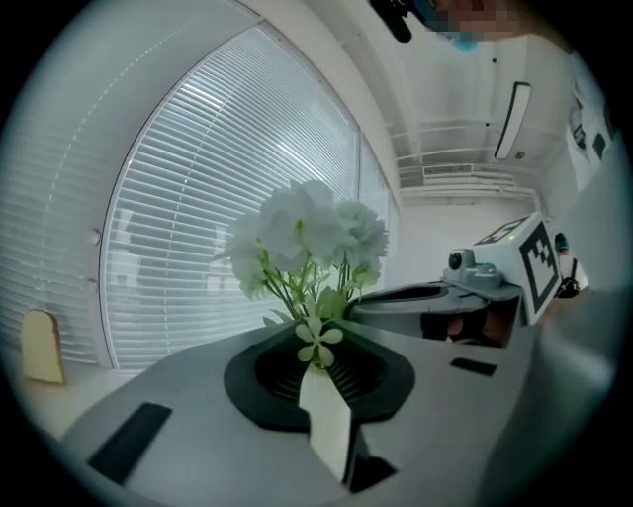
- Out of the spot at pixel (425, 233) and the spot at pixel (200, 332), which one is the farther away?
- the spot at pixel (425, 233)
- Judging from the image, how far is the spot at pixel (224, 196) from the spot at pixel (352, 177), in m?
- 0.85 metres
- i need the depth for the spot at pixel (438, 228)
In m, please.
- 2.52 metres
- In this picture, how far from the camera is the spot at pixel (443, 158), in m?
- 2.06 metres
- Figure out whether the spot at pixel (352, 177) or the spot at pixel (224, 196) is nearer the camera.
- the spot at pixel (224, 196)
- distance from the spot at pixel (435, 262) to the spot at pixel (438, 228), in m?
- 0.72 metres
